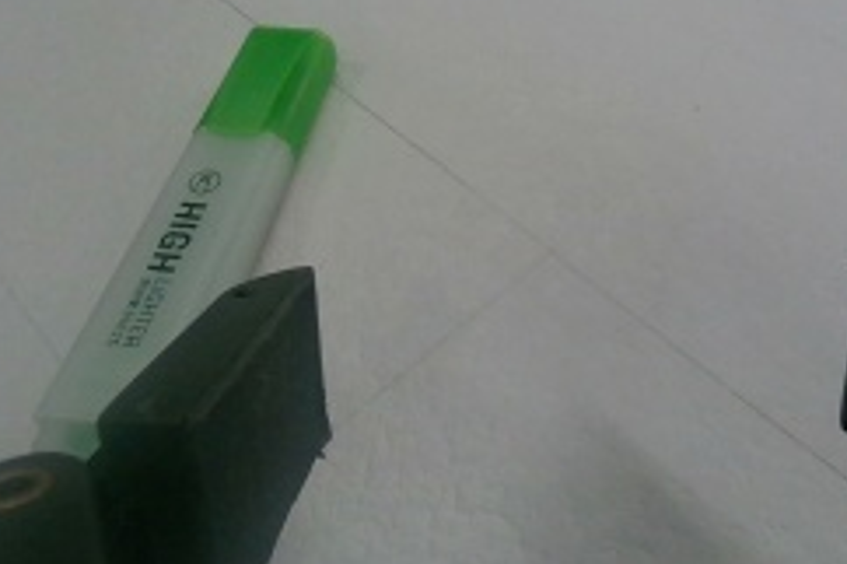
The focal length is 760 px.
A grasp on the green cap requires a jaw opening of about 0.02 m.
